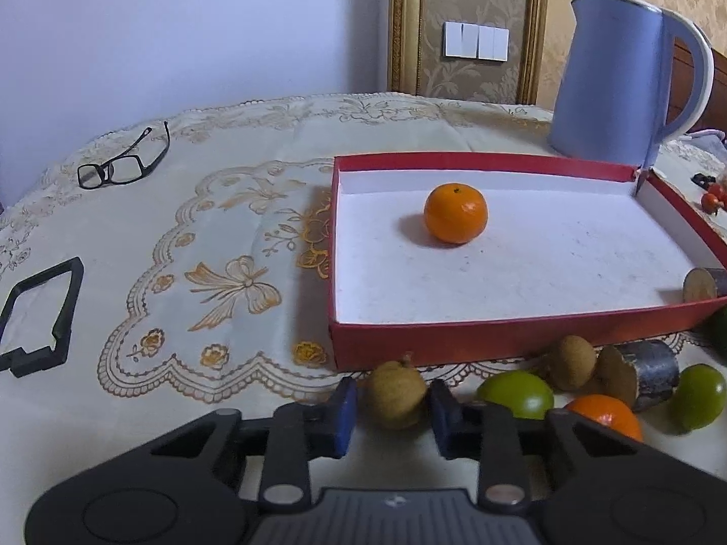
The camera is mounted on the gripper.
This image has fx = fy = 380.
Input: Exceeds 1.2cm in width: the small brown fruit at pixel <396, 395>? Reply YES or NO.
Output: YES
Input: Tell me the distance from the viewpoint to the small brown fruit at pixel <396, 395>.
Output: around 0.136m
